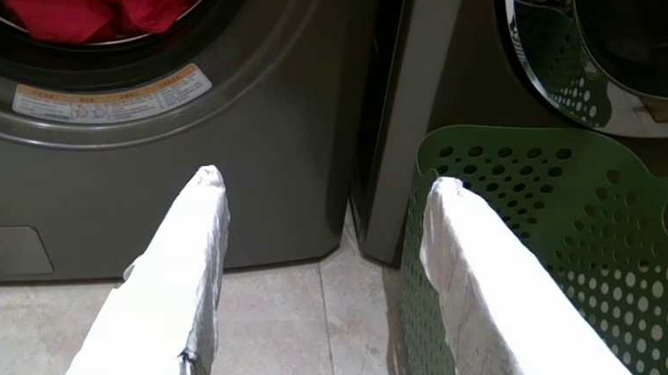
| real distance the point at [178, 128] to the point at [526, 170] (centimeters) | 46.1 |
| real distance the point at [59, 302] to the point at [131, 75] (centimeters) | 39.5 |
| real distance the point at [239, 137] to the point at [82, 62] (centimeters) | 21.6 |
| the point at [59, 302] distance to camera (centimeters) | 83.4 |
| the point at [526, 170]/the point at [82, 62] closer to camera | point at [82, 62] |
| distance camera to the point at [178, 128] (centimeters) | 69.3 |
